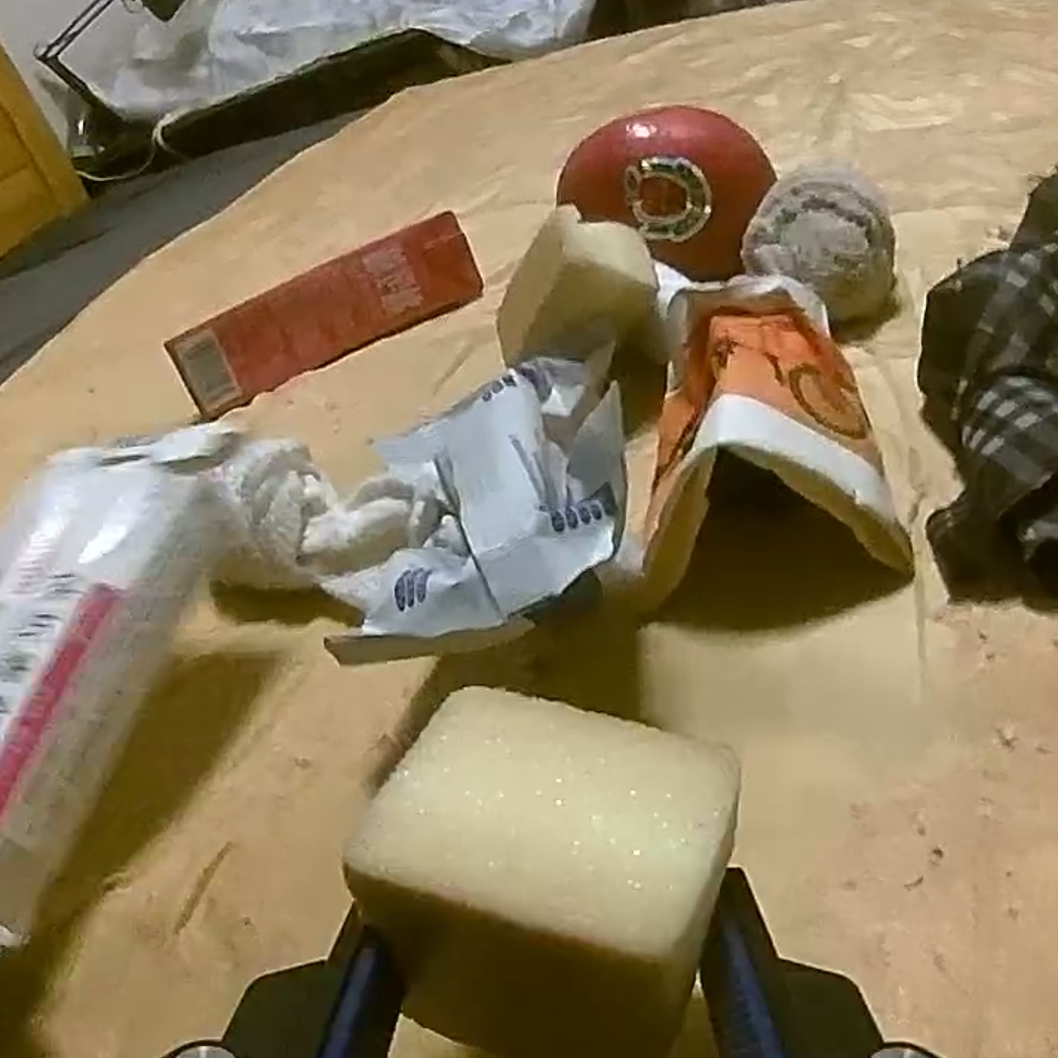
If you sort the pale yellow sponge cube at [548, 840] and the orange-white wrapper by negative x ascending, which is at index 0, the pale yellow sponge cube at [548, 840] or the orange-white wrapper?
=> the orange-white wrapper
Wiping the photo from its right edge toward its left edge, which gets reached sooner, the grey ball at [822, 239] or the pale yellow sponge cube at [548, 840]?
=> the grey ball
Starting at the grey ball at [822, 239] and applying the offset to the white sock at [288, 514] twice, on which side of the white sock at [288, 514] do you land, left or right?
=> left
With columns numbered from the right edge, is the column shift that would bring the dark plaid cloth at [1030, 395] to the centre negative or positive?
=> positive
